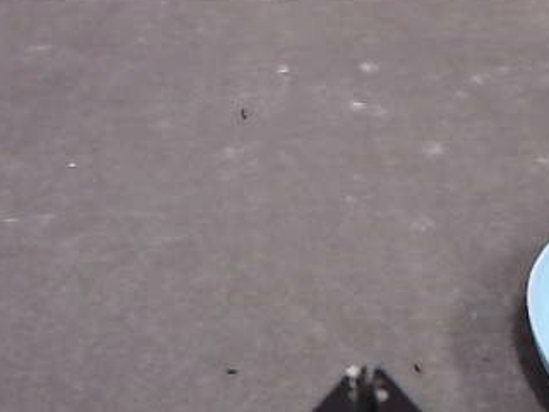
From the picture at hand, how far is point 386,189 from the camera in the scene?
0.427 m

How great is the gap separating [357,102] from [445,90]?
67mm

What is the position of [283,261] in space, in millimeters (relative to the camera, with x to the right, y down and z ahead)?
(4, 26, 369)

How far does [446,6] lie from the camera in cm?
71.9

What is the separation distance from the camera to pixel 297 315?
0.334m

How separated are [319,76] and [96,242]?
0.248 meters

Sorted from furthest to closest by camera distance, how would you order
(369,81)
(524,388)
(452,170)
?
1. (369,81)
2. (452,170)
3. (524,388)

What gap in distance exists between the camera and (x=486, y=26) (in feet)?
2.193

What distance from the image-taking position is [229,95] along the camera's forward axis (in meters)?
0.543

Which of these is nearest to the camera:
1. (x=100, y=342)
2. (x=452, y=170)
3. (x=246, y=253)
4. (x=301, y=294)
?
(x=100, y=342)

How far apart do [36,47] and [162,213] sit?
0.281m

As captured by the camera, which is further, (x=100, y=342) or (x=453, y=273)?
(x=453, y=273)

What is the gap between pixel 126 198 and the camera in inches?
16.72

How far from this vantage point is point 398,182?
0.434m

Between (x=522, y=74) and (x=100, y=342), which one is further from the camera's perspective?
(x=522, y=74)

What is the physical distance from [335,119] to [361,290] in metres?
0.186

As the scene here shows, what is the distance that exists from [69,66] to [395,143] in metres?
0.259

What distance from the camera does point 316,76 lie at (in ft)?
1.881

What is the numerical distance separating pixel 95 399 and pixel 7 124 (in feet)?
0.856

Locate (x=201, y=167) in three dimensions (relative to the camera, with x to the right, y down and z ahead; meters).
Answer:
(-0.041, -0.022, 0.453)

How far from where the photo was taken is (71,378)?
1.005 feet

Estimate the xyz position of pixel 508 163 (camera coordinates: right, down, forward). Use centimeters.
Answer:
(13.8, -2.5, 45.0)

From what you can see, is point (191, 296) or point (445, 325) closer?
point (445, 325)
